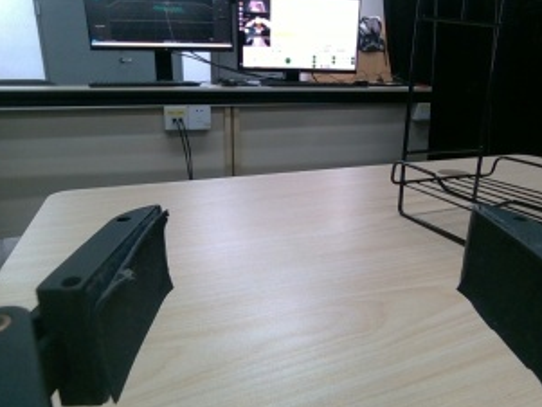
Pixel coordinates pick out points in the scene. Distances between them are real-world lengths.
Straight-line distance, pixel [386, 105] to pixel [96, 182]? Reply in plain English.
Best guess: 1.12 m.
Estimate the distance between the camera and pixel [96, 182]. Reply in plain English.
It's roughly 1.32 m from the lens.
Pixel [519, 62] or pixel [386, 105]: which one is nearer the camera? Reply in plain English.
The nearer one is pixel [519, 62].
Give the depth of pixel [488, 193] relative to the camera. Reply in plain English.
Pixel [488, 193] sits about 0.48 m away.
Estimate the distance that separates pixel [90, 126] and pixel [488, 193]. Reply in plain English.
About 1.18 m apart.
